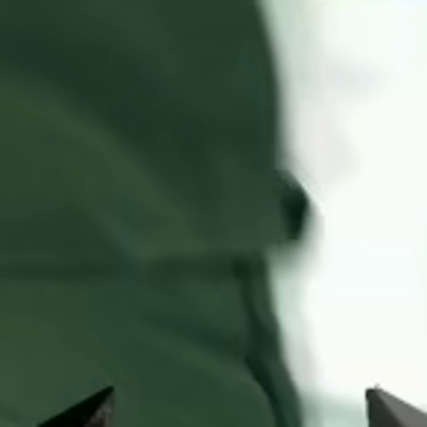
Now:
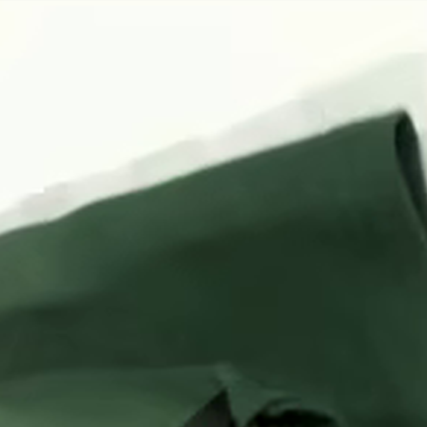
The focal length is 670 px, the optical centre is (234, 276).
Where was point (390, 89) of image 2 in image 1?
out of view
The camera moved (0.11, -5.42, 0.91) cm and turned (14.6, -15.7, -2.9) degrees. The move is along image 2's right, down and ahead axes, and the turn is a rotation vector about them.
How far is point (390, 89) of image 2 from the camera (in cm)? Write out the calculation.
Same point in image 1: out of view, so can't triangulate
Estimated depth ≈ 18.7 cm
